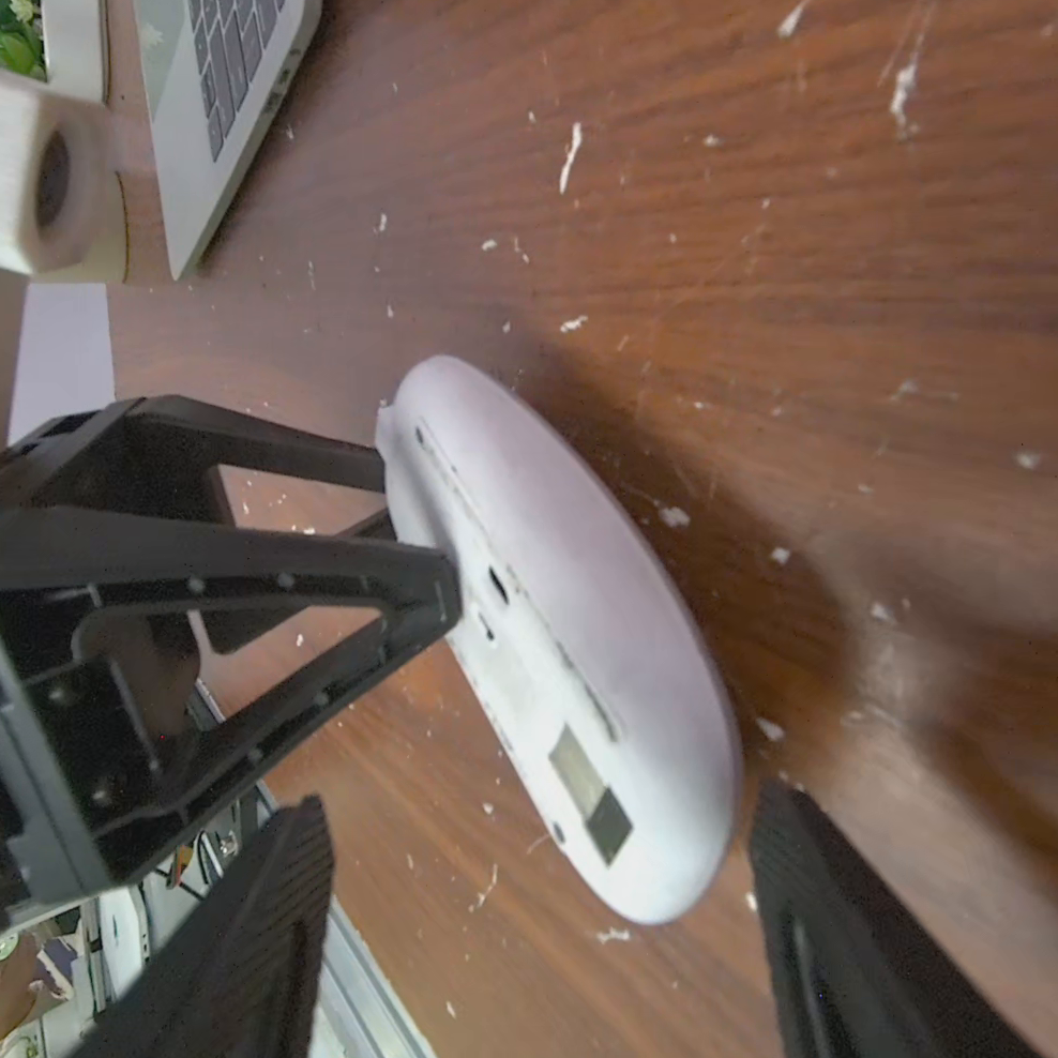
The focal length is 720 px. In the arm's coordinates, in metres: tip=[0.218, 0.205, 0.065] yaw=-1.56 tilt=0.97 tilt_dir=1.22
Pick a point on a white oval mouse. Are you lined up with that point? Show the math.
White oval mouse: pixel (580, 650)
Where the gripper would land, going straight down: (644, 775)
Gap right in the picture: about -0.015 m
Gap up in the picture: about 0.013 m
Picture right, in the arm's axes = (cos(yaw), sin(yaw)) = (cos(-1.56), sin(-1.56)) = (0.011, -1.000)
Picture up, in the arm's axes = (-sin(yaw), cos(yaw)) = (1.000, 0.011)
Move = gap right * picture right + gap up * picture up = -0.015 * (0.011, -1.000) + 0.013 * (1.000, 0.011) = (0.013, 0.015) m
New position = tip + move = (0.218, 0.205) + (0.013, 0.015) = (0.231, 0.220) m
Length of the move = sqrt(0.013^2 + 0.015^2) = 0.01985 m
Lined up (within 0.02 m)? 0.01985 < 0.02, so yes
